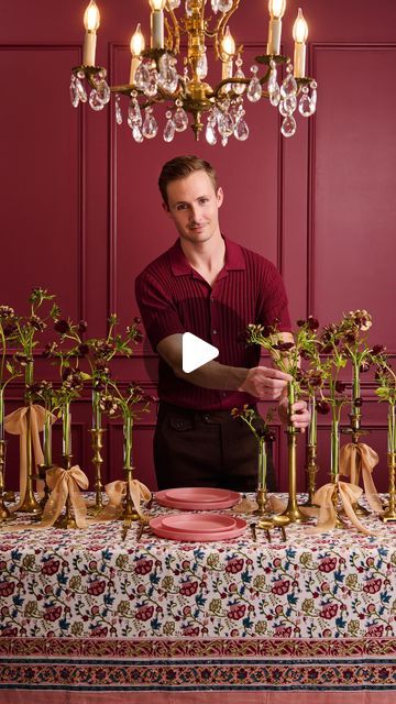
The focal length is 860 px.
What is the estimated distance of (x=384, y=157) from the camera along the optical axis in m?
4.34

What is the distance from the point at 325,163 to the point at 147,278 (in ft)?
5.74

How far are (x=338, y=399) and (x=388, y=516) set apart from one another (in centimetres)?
32

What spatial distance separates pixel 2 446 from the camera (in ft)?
7.53

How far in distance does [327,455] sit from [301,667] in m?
2.65

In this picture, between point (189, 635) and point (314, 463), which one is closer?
point (189, 635)

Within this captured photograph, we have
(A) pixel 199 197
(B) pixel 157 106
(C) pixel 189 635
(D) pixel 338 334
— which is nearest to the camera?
(C) pixel 189 635

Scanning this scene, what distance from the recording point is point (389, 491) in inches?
88.6

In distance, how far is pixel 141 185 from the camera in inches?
169

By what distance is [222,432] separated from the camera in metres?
2.79

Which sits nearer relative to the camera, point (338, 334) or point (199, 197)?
point (338, 334)

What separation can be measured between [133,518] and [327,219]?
257 centimetres

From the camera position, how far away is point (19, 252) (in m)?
4.32

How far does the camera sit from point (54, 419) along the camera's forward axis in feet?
7.76

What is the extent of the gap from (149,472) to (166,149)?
1.63m

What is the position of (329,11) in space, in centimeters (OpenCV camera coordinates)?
(66, -170, 428)

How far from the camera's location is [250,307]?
2.95 meters

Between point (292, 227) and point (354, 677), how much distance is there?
2.85 metres

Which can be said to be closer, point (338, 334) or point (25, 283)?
point (338, 334)

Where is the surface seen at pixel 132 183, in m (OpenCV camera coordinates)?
(-0.33, -0.85, 4.30)

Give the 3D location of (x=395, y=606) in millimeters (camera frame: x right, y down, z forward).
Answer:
(429, 553, 1857)

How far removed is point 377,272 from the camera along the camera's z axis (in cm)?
438

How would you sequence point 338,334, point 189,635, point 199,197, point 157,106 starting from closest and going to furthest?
point 189,635 < point 338,334 < point 199,197 < point 157,106
